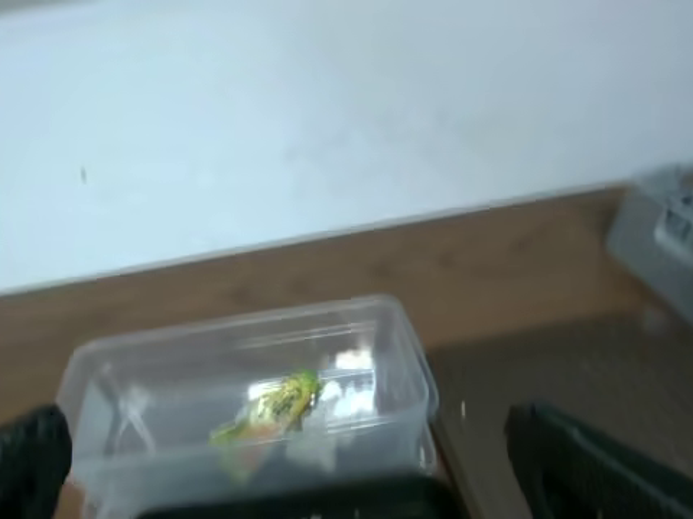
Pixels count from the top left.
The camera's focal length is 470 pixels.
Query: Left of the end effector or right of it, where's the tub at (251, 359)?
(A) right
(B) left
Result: (B)
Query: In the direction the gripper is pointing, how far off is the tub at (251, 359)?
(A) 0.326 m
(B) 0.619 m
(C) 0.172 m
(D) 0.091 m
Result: (A)
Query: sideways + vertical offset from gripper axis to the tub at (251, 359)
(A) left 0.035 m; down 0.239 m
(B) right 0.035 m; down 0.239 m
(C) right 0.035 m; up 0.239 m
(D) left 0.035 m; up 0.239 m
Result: (A)
